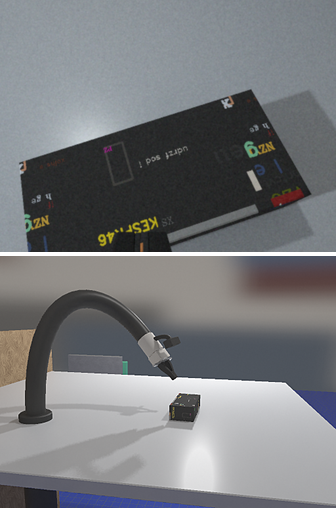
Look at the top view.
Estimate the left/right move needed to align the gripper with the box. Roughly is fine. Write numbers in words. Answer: One centimetre to the right
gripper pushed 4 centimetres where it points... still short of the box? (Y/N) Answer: Y
